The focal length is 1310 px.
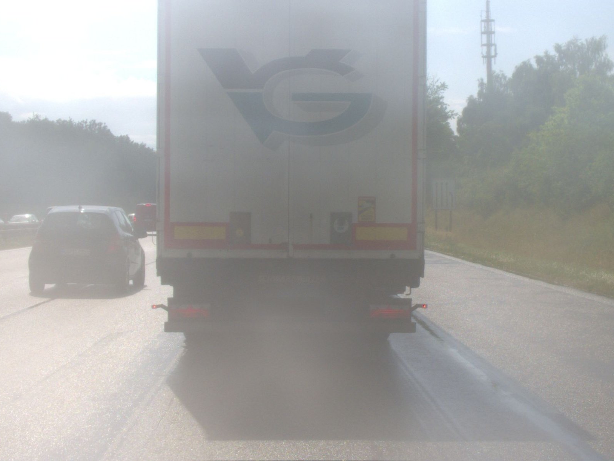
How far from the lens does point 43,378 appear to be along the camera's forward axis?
11584mm

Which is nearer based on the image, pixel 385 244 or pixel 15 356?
pixel 385 244

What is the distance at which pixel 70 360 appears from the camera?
1310 cm

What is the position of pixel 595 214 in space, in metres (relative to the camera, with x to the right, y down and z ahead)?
(13.03, -0.69, 59.65)

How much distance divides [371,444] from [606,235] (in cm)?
4550

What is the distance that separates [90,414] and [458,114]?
4.57 meters

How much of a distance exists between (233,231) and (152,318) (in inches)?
43.0

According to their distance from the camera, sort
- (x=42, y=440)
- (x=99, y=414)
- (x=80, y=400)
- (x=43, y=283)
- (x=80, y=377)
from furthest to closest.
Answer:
(x=43, y=283), (x=80, y=377), (x=80, y=400), (x=99, y=414), (x=42, y=440)

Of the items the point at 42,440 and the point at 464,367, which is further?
the point at 464,367

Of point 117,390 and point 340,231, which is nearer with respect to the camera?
point 117,390

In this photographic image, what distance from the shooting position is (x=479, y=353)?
14075mm

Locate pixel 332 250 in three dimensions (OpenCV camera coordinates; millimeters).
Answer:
(232, 183, 12219)

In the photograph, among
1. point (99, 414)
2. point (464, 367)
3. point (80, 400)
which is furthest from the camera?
point (464, 367)

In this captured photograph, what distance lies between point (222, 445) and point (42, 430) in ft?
4.44

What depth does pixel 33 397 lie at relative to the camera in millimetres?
10500

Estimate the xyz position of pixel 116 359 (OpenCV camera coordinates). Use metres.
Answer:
(-1.88, 1.26, 12.97)

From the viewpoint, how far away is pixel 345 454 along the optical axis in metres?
8.26

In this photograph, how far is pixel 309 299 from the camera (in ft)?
49.8

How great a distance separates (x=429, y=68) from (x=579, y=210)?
5239cm

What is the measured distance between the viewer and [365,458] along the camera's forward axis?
818 centimetres

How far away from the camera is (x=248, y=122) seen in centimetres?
1225

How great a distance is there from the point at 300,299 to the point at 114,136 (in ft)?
12.7

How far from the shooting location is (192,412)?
998 cm
